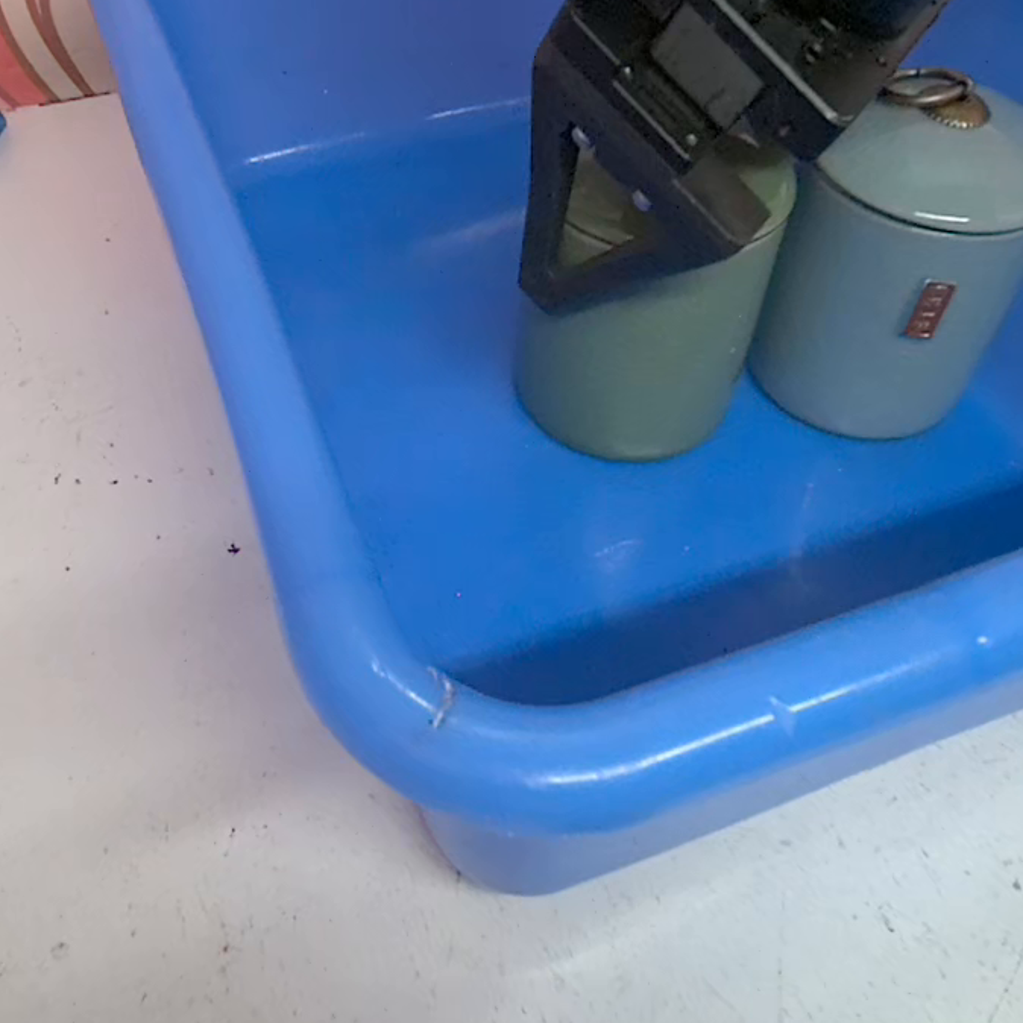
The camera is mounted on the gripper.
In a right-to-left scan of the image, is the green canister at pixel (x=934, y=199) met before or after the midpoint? Before.
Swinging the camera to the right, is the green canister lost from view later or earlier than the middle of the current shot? Later.
